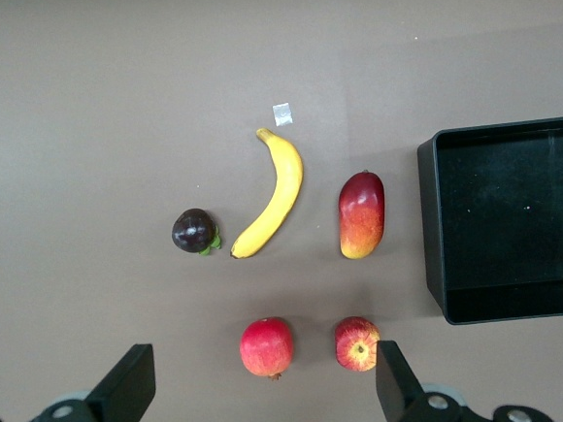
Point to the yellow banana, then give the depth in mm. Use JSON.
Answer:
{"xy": [274, 205], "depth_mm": 530}

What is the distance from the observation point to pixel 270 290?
1.873 feet

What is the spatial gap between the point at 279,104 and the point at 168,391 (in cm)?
47.7

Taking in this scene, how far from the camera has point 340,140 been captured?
0.54 meters

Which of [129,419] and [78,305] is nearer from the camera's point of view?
[129,419]

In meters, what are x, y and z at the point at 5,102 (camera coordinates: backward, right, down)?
(-0.568, -0.413, -0.163)

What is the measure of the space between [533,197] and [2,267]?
0.81 m

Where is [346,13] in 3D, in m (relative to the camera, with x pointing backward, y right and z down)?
(-0.524, 0.091, -0.279)

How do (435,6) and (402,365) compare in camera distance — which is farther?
(435,6)

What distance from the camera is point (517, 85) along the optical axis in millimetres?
518

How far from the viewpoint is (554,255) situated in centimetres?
53.5

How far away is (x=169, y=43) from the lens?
0.54 metres

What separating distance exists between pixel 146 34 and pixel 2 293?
460 mm

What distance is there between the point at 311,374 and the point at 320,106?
40.7cm

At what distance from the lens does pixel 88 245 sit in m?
0.58

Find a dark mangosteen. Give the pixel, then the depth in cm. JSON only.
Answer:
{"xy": [195, 231], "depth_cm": 51.5}

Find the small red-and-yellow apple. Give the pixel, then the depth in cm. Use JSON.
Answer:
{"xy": [355, 343], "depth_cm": 51.3}

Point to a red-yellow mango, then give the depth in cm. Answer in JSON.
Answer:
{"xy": [362, 214], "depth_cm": 49.6}

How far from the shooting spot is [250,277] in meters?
0.57

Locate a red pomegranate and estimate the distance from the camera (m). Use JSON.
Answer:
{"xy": [267, 346], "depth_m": 0.511}

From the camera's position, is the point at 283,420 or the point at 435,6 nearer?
the point at 435,6

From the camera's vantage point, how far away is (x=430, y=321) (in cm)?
55.9
